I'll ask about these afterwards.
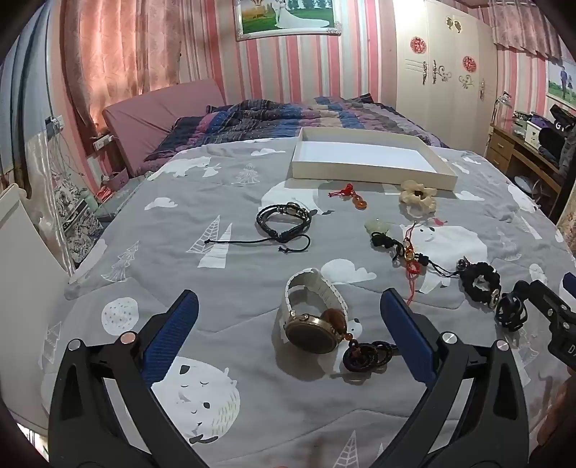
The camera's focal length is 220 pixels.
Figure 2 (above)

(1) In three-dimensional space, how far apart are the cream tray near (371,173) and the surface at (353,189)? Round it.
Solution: around 5cm
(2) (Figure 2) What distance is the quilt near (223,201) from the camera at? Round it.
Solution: around 35cm
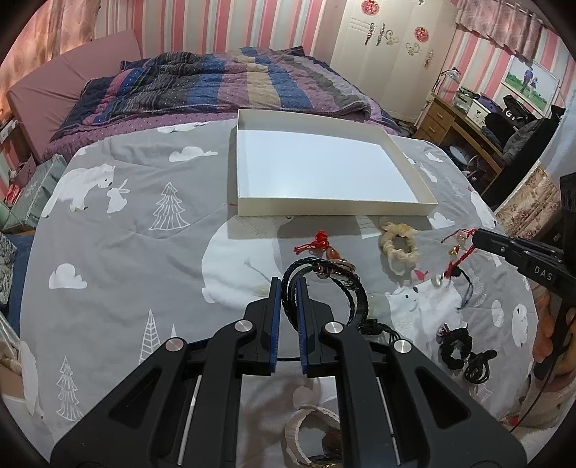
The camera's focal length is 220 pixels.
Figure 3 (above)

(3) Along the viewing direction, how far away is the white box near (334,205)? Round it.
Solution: around 27cm
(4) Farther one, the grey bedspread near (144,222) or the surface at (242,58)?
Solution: the surface at (242,58)
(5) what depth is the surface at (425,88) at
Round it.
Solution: around 210cm
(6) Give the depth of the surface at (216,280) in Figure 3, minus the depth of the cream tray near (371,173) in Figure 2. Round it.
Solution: -14cm
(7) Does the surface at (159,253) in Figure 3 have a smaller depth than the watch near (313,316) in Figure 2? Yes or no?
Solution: no
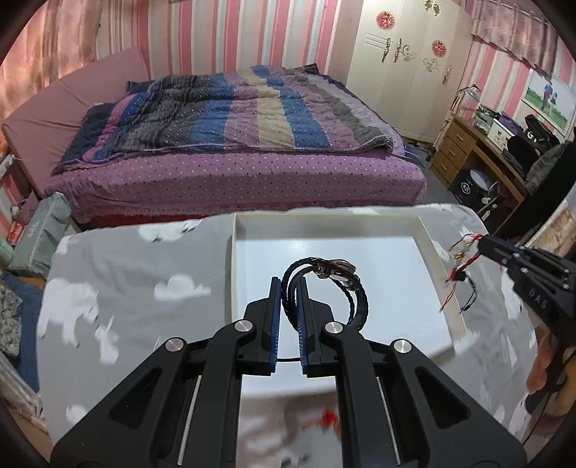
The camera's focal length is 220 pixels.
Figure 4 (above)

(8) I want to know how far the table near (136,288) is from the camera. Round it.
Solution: around 25cm
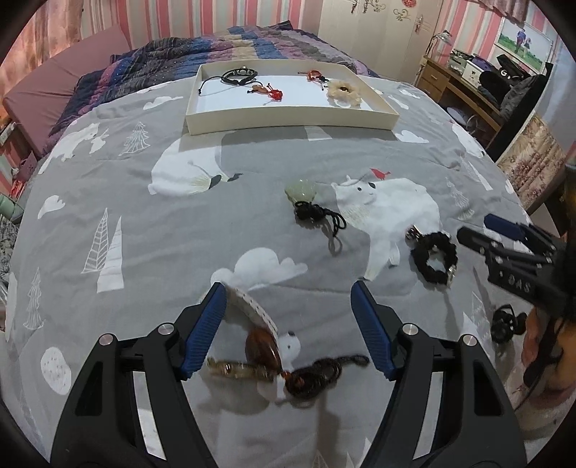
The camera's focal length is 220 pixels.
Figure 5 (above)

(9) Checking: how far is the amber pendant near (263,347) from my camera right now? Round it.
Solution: around 13cm
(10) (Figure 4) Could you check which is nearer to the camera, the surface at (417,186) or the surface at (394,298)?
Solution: the surface at (394,298)
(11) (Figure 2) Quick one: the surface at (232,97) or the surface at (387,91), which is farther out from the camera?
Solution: the surface at (232,97)
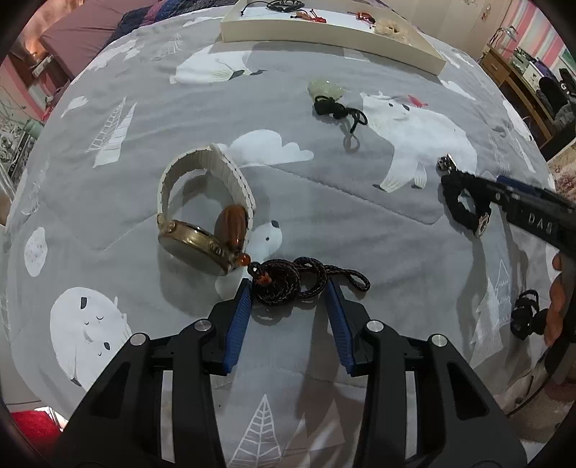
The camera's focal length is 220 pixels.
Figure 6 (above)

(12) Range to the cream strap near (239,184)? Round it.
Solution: around 13cm
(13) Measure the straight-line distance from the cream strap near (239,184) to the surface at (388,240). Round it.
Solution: around 10cm
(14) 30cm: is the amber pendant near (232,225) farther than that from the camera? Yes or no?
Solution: no
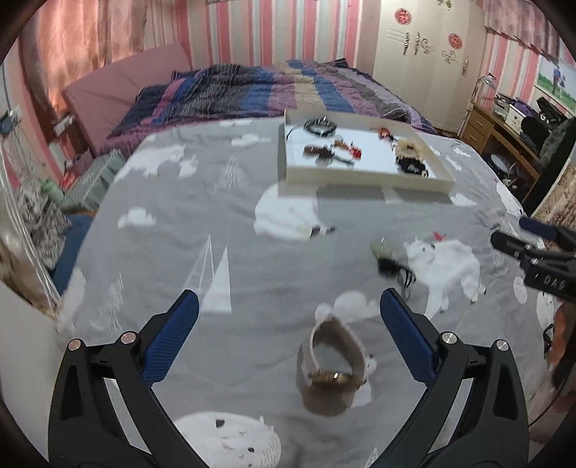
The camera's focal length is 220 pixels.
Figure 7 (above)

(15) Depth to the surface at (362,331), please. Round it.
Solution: around 21cm
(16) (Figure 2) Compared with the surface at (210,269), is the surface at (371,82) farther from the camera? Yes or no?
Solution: yes
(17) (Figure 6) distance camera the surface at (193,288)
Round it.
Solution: around 12cm
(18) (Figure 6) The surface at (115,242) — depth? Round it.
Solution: around 13cm
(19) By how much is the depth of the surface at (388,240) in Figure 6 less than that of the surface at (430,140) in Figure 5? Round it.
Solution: 20cm
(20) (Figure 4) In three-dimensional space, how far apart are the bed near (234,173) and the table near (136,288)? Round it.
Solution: around 71cm
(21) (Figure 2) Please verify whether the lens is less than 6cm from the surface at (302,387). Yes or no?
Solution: no
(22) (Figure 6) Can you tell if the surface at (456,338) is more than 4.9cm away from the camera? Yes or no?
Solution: yes
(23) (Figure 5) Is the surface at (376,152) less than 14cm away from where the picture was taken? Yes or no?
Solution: no
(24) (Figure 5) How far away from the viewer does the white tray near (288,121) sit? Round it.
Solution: around 28cm
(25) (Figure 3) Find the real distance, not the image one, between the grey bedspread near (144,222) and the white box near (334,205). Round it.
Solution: around 24cm
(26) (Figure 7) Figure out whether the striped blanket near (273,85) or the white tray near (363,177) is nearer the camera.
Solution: the white tray
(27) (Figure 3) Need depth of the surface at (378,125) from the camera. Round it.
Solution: around 112cm
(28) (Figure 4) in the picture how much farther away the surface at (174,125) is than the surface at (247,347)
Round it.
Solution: around 88cm
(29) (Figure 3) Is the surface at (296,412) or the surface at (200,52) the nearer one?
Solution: the surface at (296,412)
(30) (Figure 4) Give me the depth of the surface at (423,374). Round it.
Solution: around 5cm
